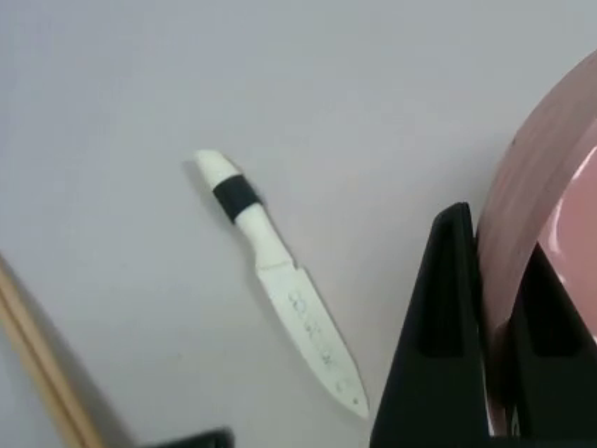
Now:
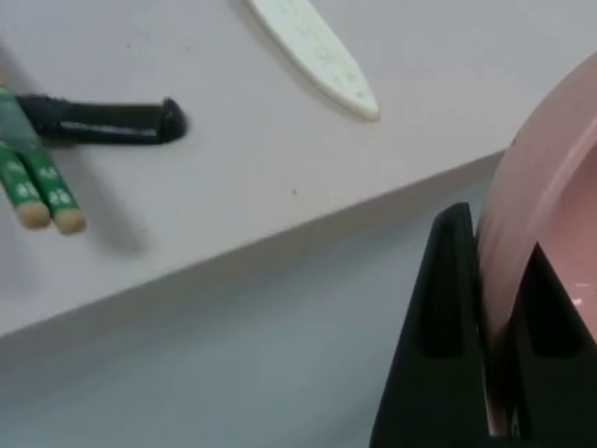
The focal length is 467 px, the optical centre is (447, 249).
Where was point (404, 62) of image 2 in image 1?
hidden
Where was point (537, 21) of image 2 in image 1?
hidden
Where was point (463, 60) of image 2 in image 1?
hidden
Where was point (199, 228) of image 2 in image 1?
out of view
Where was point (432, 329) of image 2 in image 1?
on the gripper
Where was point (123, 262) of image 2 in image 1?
out of view
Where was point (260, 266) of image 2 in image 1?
out of view
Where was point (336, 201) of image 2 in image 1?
out of view
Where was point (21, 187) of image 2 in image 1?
out of view
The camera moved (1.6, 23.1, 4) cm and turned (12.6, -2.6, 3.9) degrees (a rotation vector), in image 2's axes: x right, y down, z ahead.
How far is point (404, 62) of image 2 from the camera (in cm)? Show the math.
In image 1: hidden, so can't triangulate
Depth: about 24.0 cm
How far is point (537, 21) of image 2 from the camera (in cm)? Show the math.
In image 1: hidden, so can't triangulate
Depth: about 29.2 cm
